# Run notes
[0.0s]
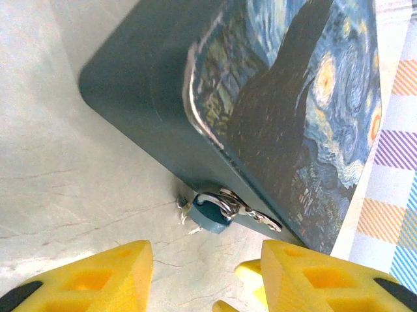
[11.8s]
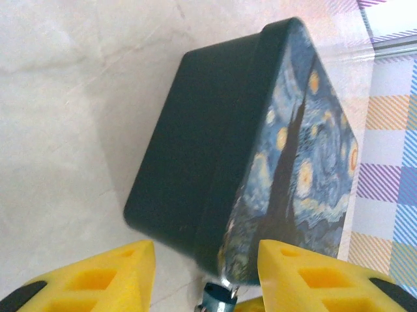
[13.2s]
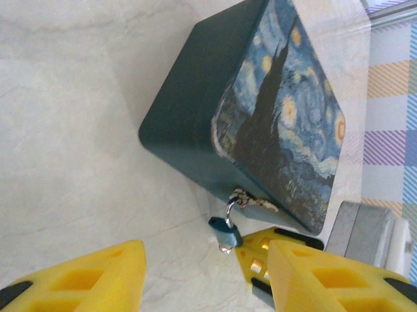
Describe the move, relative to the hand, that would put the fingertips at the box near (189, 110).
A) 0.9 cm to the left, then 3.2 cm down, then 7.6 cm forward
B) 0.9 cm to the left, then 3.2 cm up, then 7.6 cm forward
B
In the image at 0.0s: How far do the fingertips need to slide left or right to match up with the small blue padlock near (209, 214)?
0.2 cm to the right.
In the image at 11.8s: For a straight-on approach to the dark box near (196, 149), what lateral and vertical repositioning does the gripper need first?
0.5 cm to the left, then 2.0 cm up.
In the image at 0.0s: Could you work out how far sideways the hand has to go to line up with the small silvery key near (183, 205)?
1.5 cm to the left.
